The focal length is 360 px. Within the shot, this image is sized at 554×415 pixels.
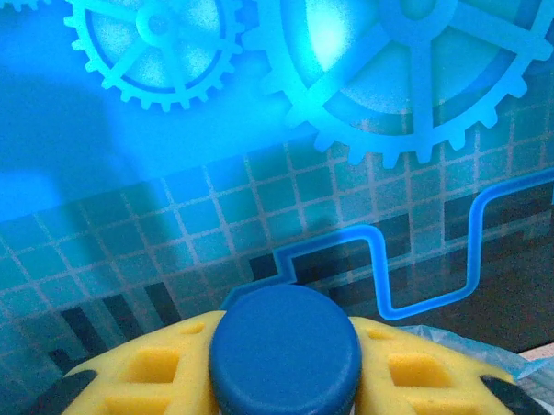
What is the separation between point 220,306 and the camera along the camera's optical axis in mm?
387

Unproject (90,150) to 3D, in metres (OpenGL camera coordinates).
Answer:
(-0.153, 0.047, -0.293)

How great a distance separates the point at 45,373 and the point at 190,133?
0.315 m

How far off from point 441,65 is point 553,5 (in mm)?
105

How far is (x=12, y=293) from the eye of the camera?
0.339 metres

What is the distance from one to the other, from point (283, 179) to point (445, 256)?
219mm

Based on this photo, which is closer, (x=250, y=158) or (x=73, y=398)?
(x=73, y=398)

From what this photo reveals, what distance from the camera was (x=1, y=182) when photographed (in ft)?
0.959

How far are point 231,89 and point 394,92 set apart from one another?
0.144m

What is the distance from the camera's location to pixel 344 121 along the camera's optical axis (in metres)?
0.318

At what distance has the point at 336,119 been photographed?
1.038ft

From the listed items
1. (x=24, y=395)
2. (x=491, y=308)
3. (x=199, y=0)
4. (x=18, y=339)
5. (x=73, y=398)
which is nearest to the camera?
(x=73, y=398)

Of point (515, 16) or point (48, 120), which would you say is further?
point (515, 16)

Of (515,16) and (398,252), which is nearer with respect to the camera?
(515,16)

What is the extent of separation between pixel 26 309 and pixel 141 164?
0.193 metres

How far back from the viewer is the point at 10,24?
0.247 m

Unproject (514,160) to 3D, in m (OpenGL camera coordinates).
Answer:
(0.247, 0.049, -0.366)

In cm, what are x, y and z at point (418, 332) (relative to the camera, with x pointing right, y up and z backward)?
(9.7, -8.6, -24.4)

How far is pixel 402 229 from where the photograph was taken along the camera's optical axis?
0.383 metres

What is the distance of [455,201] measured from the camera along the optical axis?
377 millimetres

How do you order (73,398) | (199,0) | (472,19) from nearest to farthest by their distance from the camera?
(73,398) < (199,0) < (472,19)

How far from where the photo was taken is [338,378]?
0.064 m

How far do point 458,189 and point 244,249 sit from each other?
0.232 meters
